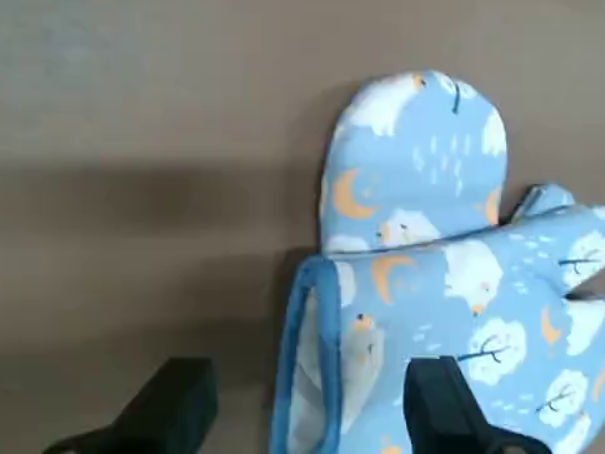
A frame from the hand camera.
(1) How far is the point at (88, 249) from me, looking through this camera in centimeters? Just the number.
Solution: 21.0
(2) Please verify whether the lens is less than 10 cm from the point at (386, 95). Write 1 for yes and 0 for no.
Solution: 0
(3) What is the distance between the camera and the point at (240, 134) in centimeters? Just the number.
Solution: 22.1
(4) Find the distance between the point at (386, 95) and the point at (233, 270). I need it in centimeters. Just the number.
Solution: 10.9
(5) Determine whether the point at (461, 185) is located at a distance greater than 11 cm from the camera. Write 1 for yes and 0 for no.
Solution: 1
